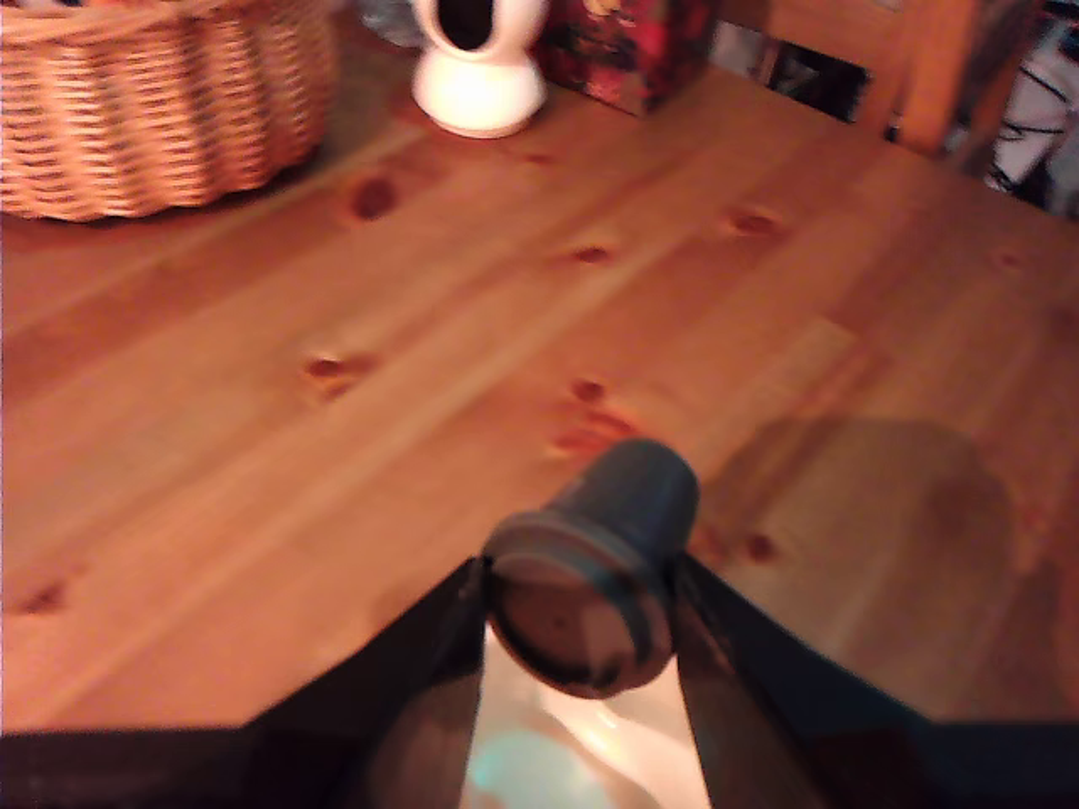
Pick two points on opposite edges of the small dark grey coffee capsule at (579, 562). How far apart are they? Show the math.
Real size ≈ 3.1 cm
Edge pixels: (485, 547), (673, 578)
Size in pixels = √((673 - 485)² + (578 - 547)²) = 191 px
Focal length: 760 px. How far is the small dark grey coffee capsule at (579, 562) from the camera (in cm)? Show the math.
Distance from the camera = focal length · real size / size in pixels = 760 · 3.1 / 191 = 12.3 cm
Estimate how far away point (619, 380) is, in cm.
37.5
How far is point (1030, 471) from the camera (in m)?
0.36
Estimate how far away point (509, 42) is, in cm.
46.2
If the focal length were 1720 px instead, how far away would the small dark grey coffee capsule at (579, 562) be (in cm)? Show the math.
Distance from the camera = focal length · real size / size in pixels = 1720 · 3.1 / 191 = 27.9 cm
